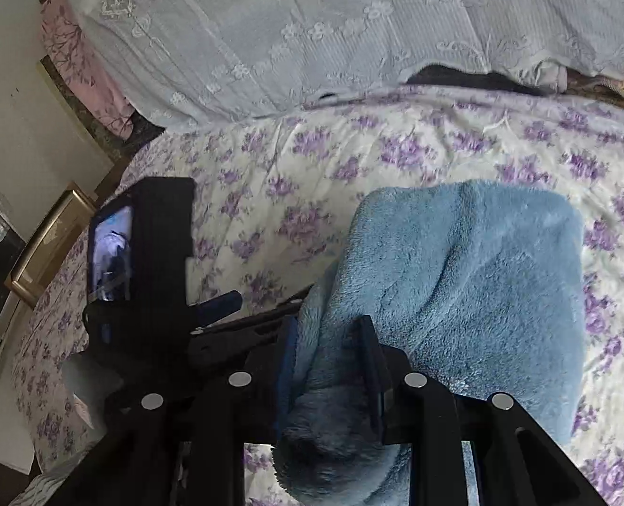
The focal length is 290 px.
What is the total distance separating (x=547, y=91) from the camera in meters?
0.32

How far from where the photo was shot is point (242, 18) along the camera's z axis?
444 mm

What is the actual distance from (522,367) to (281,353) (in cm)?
9.9

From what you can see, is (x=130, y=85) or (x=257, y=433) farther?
(x=130, y=85)

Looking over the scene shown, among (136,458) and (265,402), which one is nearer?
(136,458)

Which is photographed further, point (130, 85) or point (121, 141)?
point (121, 141)

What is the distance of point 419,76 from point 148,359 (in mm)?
568

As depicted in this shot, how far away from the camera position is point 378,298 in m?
0.12

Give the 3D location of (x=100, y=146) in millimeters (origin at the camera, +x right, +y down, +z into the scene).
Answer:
(-1132, -561, 1173)

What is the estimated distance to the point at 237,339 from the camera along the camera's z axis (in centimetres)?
12.1

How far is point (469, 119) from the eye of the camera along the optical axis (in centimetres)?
33.0

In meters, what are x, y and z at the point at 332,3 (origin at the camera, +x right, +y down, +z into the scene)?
(0.030, -0.447, 0.378)

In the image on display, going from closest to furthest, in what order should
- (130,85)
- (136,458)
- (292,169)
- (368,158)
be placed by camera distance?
(136,458), (368,158), (292,169), (130,85)

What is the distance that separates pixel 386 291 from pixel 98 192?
1612 mm

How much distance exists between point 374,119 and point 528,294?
1.216 ft

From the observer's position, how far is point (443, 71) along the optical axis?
412 millimetres

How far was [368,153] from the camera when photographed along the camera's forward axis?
1.222 feet

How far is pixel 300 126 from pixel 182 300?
43.7 cm

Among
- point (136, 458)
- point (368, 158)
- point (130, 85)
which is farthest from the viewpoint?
point (130, 85)

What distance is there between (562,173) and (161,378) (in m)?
0.41

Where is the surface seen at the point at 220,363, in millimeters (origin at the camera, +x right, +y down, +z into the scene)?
(-38, 45, 109)

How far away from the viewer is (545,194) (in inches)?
5.19

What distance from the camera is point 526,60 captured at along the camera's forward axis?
30.2cm
